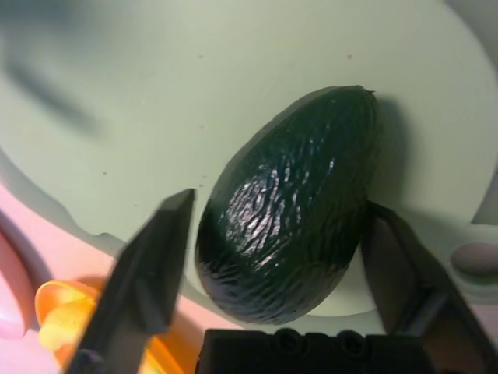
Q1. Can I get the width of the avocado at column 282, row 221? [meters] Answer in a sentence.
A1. From the image, the width of the avocado at column 282, row 221 is estimated at 0.048 m.

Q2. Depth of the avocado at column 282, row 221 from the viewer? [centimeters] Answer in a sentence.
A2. The avocado at column 282, row 221 sits 8.4 cm from the camera.

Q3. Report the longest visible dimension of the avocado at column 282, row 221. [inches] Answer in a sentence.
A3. The physical length of the avocado at column 282, row 221 comes to roughly 3.1 in.

